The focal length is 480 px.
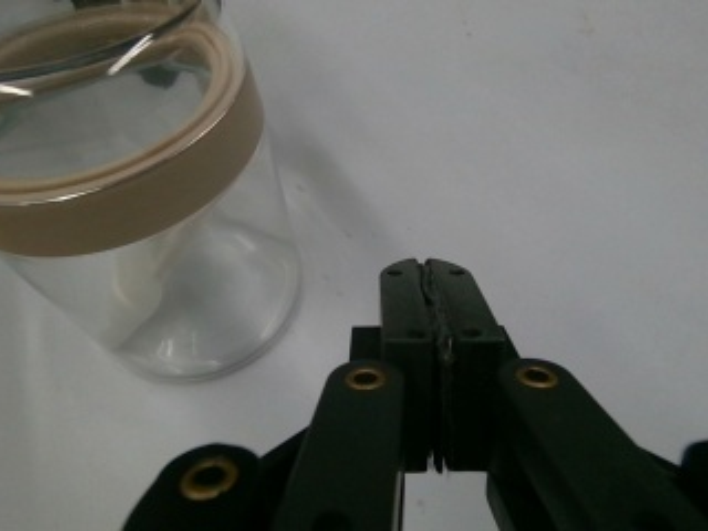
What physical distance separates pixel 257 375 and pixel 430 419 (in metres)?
0.105

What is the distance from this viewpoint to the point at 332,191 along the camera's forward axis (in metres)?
0.220

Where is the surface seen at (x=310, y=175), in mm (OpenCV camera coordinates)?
(-20, -42, 226)

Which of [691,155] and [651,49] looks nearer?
[691,155]

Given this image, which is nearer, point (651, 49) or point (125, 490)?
point (125, 490)

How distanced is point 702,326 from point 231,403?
171mm

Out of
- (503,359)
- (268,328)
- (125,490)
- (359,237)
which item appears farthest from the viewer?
(359,237)

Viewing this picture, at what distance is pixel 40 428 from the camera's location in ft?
0.545

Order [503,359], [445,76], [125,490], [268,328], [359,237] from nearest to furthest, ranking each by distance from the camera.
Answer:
[503,359] < [125,490] < [268,328] < [359,237] < [445,76]

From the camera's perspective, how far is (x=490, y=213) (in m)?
0.206

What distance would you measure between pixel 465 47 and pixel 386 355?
0.837 feet

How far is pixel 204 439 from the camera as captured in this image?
159 mm

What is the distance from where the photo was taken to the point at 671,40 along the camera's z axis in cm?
27.3

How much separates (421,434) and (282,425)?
0.094 meters

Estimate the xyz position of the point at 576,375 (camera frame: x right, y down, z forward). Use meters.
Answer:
(0.077, 0.038, 0.162)

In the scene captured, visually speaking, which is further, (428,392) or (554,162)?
(554,162)

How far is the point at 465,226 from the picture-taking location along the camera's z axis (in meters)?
0.202

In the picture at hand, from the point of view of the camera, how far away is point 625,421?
0.151 m

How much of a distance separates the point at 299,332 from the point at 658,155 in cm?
18.6

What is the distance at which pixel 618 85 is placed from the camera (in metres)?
0.251

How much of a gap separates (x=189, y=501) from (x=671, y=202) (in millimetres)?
224

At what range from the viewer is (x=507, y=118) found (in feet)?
0.791

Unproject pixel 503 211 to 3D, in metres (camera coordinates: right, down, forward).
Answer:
(0.065, -0.024, 0.206)
